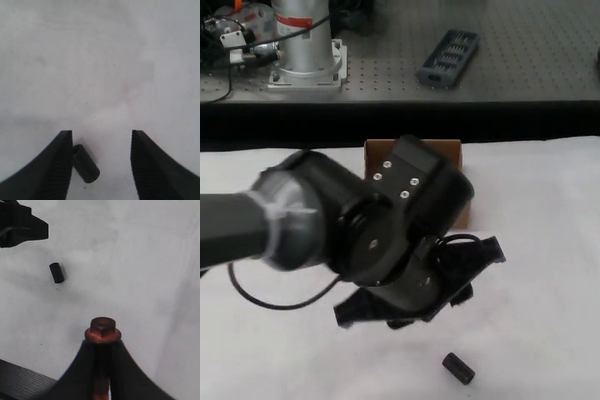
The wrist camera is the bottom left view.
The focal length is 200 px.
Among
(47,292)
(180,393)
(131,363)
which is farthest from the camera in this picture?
(47,292)

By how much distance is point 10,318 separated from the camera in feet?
1.213

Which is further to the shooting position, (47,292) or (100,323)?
(47,292)

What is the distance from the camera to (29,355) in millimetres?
359

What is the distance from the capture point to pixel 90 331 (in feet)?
0.345

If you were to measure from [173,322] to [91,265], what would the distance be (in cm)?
17.0

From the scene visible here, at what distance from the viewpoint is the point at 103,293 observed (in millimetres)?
355

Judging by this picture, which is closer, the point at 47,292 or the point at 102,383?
the point at 102,383

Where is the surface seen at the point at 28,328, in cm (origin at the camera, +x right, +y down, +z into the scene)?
(-12.4, 5.0, 36.4)

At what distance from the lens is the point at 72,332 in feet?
1.165

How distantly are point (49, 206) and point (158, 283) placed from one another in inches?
9.69

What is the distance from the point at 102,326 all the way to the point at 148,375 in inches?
10.64

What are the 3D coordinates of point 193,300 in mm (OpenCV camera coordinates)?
(153, 0, 336)

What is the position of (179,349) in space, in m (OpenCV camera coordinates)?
(0.128, 0.080, 0.333)

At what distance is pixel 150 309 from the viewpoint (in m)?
0.344

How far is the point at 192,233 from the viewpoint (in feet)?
1.133

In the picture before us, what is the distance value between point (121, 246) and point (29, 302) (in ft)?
0.630

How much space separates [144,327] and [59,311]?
14.9 centimetres

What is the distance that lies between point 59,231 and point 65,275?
84 mm

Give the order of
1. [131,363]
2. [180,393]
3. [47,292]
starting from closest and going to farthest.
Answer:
[131,363] → [180,393] → [47,292]

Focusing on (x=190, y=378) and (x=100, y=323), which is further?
(x=190, y=378)

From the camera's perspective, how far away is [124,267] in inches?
13.96

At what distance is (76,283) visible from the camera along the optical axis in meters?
0.362
